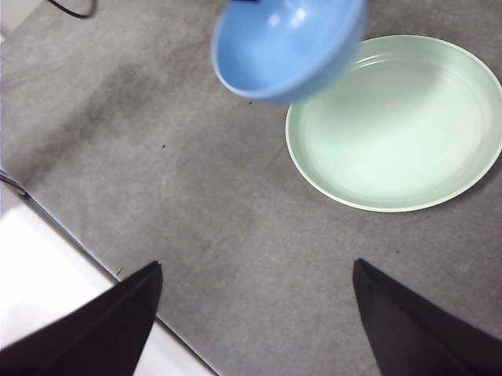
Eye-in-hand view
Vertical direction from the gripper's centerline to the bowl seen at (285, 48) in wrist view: up
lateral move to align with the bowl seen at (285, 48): 3.0 centimetres right
